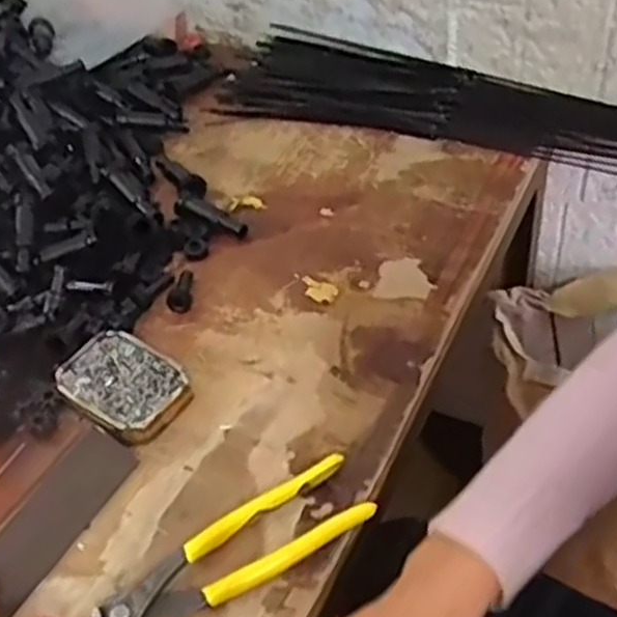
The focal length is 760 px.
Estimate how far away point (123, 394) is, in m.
0.516
